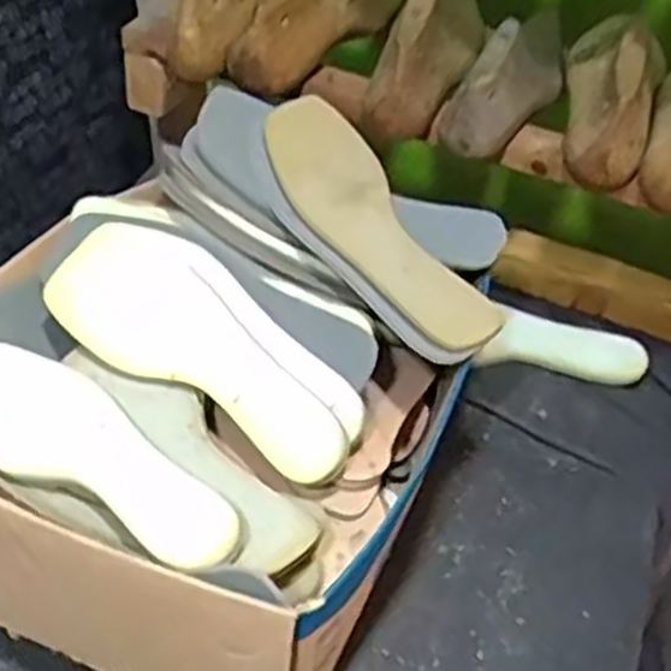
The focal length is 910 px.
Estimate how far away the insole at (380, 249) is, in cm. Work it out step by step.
Endpoints: (271, 113), (468, 358)
Actual span ≈ 22.4 cm
Span in pixels = √((468 − 271)² + (358 − 113)²) = 314 px
Depth = focal length × actual span / span in pixels = 910 × 22.4 / 314 = 64.9 cm
